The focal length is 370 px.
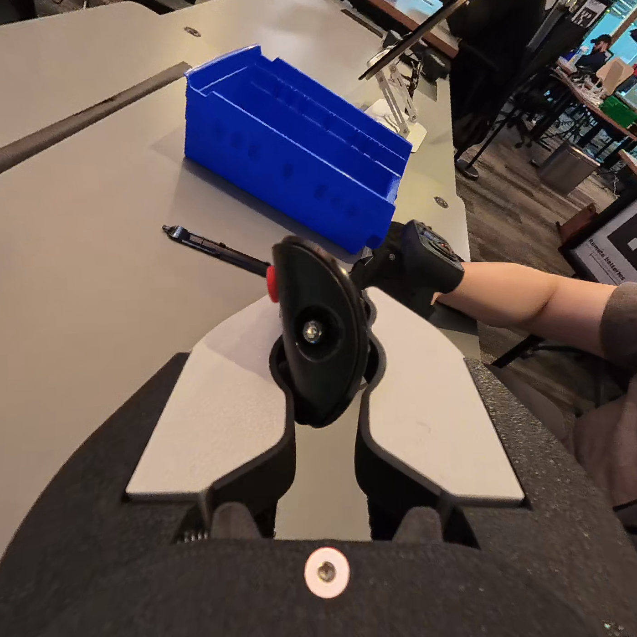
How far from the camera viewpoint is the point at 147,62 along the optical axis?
1.911 feet

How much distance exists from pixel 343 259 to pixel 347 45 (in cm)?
108.7

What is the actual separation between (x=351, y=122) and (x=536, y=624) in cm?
64.1

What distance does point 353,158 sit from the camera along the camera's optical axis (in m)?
0.604

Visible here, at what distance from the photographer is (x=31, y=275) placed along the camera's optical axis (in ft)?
1.031

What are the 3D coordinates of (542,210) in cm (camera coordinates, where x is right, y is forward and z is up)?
(205.3, 325.9, 100.2)

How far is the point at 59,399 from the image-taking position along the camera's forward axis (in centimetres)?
27.2

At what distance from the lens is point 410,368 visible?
0.090m

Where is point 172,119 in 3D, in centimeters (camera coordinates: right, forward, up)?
(-20.4, 52.2, 28.4)

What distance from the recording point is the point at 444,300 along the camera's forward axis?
506 millimetres

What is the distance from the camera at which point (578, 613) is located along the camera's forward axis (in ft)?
0.159

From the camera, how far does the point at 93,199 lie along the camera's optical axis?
385 millimetres

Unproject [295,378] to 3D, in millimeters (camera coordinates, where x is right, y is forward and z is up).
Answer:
(-5, 88, -14)

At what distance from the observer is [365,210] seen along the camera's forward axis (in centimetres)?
45.5

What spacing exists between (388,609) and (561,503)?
0.036m

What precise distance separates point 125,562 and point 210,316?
0.321 meters

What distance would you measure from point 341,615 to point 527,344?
3.499ft

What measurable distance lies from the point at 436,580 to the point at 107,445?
0.202 feet
